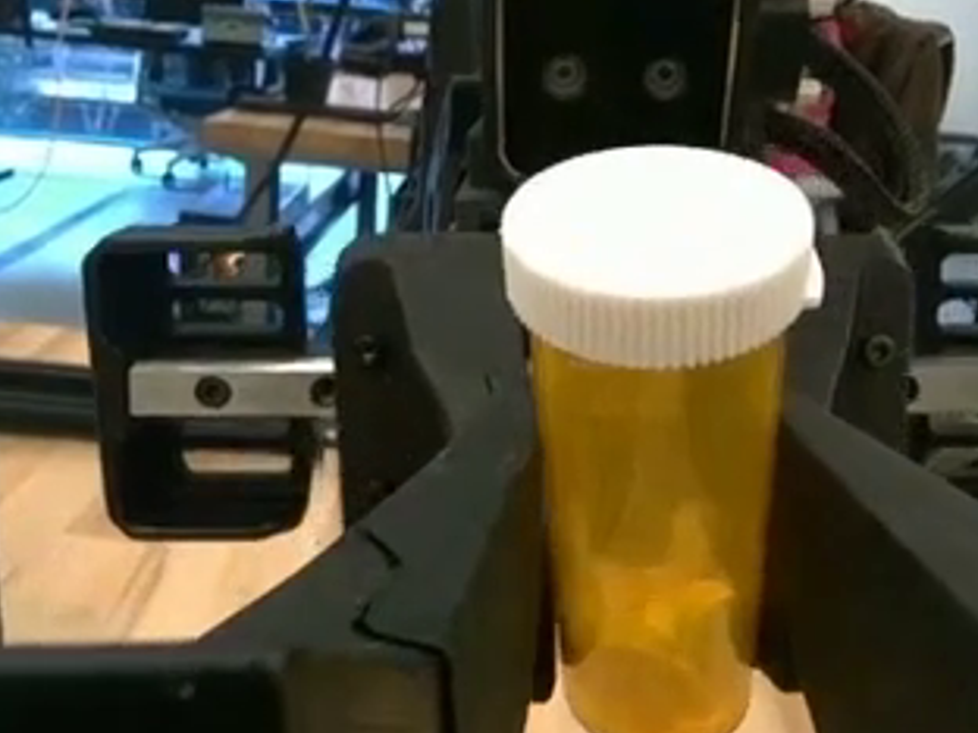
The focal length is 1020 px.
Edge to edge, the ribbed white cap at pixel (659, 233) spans 2.5 centimeters.
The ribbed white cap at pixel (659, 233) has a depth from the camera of 8.4 centimeters.
